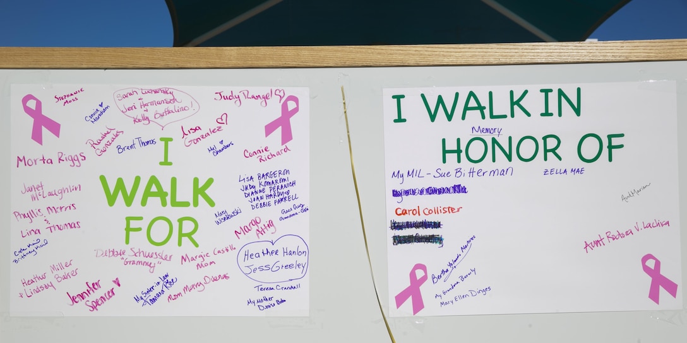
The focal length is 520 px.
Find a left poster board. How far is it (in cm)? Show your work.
Location: (159, 201)
Edge pixels: (11, 199), (307, 203)
Size in the image = √((307 - 11)² + (203 - 199)²) = 296 px
True size ≈ 70.0 cm
Distance = focal length · true size / size in the image = 520 · 70.0 / 296 = 123.0 cm
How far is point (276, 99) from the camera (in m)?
1.235
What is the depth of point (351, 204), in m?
1.230
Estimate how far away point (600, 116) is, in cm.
122.9
